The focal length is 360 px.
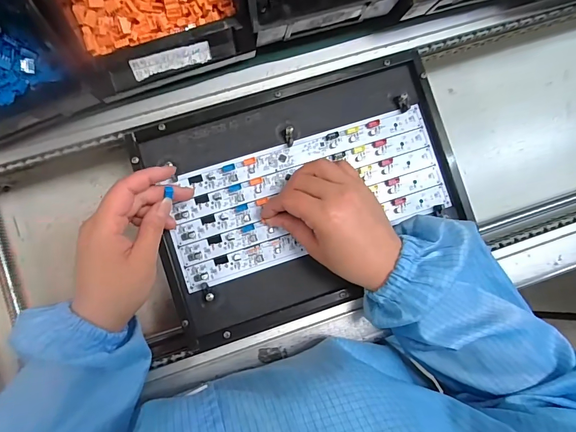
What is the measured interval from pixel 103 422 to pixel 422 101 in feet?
1.441

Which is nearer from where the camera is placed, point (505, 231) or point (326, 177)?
point (326, 177)

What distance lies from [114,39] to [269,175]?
0.189 m

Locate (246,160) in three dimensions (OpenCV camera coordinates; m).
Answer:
(-0.045, -0.058, 0.381)

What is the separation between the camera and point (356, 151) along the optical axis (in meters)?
0.399

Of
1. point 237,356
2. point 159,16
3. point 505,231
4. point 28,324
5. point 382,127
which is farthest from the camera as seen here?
point 505,231

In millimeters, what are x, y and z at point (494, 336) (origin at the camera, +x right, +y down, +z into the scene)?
(181, 106, 332)

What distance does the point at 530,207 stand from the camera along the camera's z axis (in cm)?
52.3

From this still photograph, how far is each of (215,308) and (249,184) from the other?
13.3cm

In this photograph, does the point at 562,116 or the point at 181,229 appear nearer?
the point at 181,229

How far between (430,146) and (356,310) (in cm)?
19.5

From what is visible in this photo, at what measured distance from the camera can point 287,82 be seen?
0.386m

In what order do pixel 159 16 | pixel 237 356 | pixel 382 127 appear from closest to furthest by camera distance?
pixel 159 16, pixel 237 356, pixel 382 127

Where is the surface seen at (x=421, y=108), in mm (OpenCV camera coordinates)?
(147, -118, 411)

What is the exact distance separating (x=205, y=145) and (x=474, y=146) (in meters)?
0.395

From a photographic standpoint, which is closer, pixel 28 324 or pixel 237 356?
pixel 28 324

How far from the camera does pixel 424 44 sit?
414 millimetres

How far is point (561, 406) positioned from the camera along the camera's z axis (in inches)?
12.47

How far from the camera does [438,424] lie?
246mm

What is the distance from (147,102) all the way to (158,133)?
3.3cm

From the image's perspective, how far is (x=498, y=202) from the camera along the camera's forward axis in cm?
52.7

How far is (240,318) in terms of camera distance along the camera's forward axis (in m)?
0.372

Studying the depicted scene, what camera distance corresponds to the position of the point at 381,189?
0.402m
